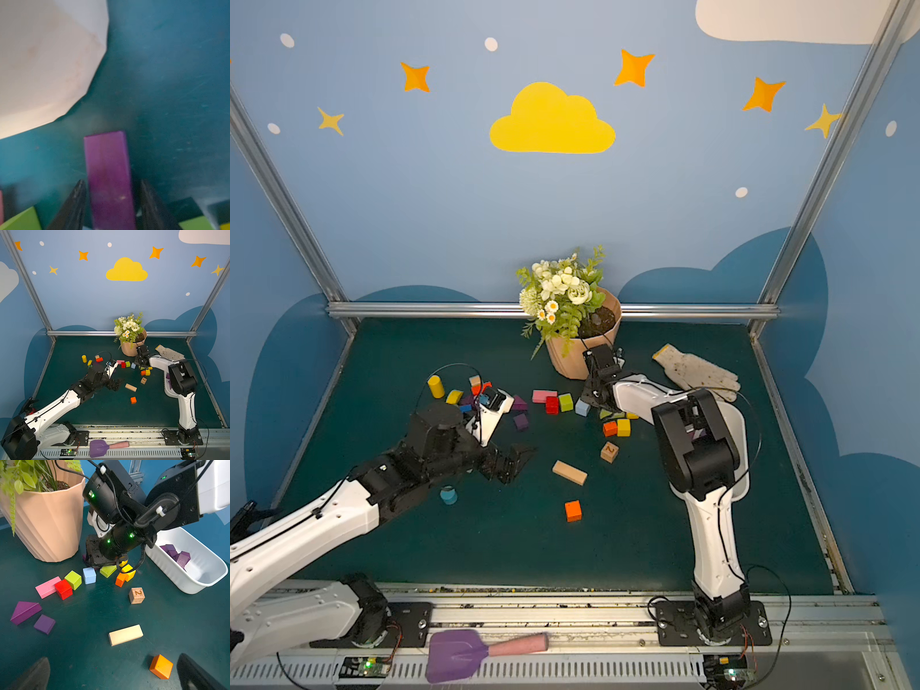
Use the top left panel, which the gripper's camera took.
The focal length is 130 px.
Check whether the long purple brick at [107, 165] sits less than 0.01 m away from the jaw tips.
No.

